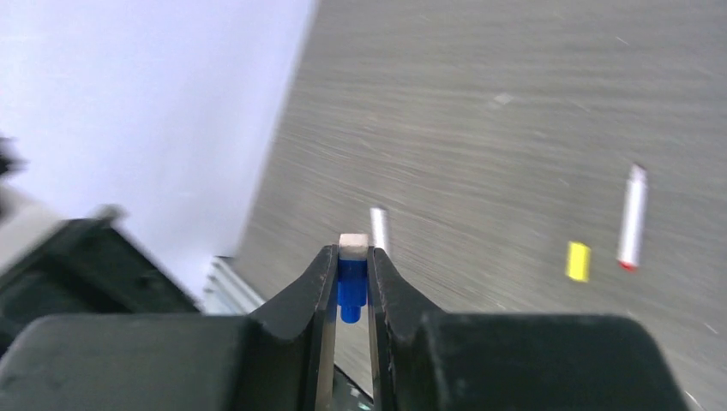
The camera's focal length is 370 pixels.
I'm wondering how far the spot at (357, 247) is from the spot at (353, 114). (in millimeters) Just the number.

446

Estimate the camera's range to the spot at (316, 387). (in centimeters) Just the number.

7.0

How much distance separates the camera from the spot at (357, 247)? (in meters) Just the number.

0.139

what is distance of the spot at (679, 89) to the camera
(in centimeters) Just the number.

29.1

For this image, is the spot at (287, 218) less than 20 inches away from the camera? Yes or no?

no

